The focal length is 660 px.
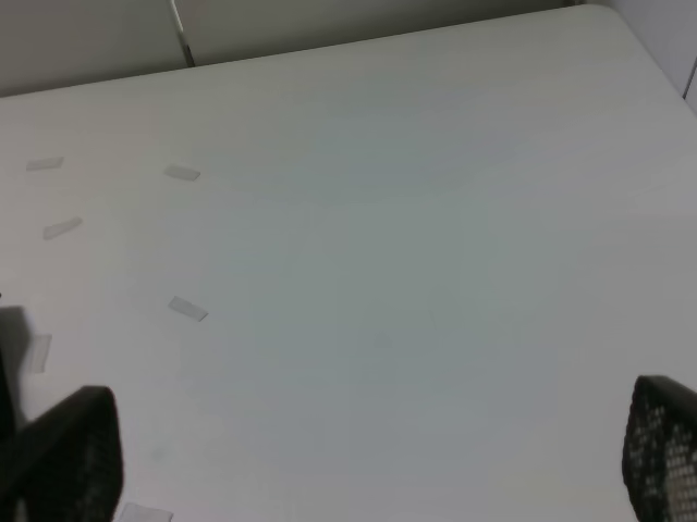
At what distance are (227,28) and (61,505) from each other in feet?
2.119

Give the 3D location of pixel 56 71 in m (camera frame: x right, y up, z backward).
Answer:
(-0.301, 0.195, -0.685)

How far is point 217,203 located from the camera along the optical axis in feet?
1.799

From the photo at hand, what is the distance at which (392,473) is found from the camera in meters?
0.386

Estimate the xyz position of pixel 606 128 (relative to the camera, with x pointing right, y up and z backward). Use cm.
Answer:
(21.4, 11.2, -56.2)

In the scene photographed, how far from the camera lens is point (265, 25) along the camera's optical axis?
2.223 feet

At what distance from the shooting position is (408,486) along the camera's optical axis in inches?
14.99

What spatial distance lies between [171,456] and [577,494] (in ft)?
0.779

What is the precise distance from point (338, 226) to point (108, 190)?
20.7 cm

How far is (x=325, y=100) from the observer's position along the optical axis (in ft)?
2.058

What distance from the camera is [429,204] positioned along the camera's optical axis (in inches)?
20.67

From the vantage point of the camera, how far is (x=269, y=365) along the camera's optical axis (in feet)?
1.449

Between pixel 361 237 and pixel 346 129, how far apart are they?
133 millimetres

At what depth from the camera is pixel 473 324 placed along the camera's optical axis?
447 mm

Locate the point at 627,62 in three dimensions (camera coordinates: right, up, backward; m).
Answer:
(0.256, 0.185, -0.620)

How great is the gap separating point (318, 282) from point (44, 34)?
1.316 feet

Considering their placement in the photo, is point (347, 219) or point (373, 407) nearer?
point (373, 407)

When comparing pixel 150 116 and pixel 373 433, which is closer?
pixel 373 433

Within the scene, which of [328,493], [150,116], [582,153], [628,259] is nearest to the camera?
[328,493]

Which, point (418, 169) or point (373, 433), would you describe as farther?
point (418, 169)

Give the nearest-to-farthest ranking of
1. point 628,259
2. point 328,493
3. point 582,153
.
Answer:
point 328,493, point 628,259, point 582,153

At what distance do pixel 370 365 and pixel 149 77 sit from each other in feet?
1.362

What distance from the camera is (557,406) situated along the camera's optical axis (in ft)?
1.324
